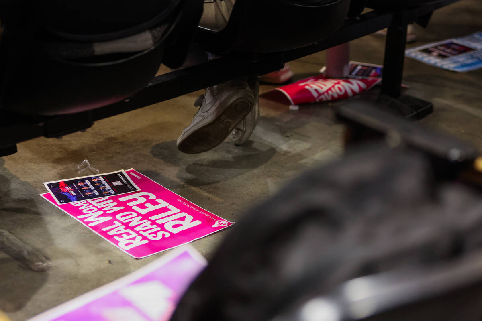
Would the white sneaker at (x=216, y=116) go between two walls 0.6 feet apart? Yes
Is the red crumpled banner farther from the camera than the white sneaker at (x=216, y=116), or is it the other way around? The red crumpled banner
Who's closer to the camera, the sneaker sole at (x=216, y=127) or the pink shoe? The sneaker sole
